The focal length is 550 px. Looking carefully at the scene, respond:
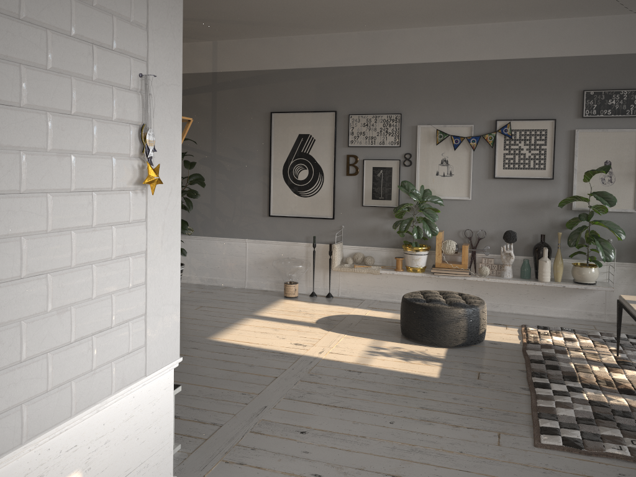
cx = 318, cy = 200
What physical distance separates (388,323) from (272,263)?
159 cm

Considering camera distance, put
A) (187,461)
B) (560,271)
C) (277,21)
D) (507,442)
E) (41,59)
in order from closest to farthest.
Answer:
1. (41,59)
2. (187,461)
3. (507,442)
4. (560,271)
5. (277,21)

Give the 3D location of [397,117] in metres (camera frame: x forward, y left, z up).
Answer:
(6.02, -0.87, 0.92)

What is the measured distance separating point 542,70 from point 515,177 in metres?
1.11

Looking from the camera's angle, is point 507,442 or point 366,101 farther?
point 366,101

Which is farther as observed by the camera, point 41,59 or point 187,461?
point 187,461

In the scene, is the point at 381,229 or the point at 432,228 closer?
the point at 432,228

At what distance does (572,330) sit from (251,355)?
295cm

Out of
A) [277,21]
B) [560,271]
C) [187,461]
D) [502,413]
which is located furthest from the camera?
[277,21]

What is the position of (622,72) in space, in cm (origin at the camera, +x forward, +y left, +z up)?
(533, -296, 124)

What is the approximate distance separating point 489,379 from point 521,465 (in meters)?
1.14

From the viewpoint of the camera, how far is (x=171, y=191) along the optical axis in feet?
7.32

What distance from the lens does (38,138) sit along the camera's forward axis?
5.19 feet

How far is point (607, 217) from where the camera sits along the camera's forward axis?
5420 millimetres

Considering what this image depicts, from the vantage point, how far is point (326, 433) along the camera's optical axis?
116 inches

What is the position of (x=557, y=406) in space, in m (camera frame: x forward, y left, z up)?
(3.31, -1.44, -1.24)

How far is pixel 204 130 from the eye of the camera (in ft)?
22.3

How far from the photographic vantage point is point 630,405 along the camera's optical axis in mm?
3334

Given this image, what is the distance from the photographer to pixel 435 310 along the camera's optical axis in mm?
4464

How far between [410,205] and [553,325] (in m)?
1.77

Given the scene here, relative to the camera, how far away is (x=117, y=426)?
2.00 m

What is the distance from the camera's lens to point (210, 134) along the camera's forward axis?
6779mm

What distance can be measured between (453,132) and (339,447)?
3.86 m
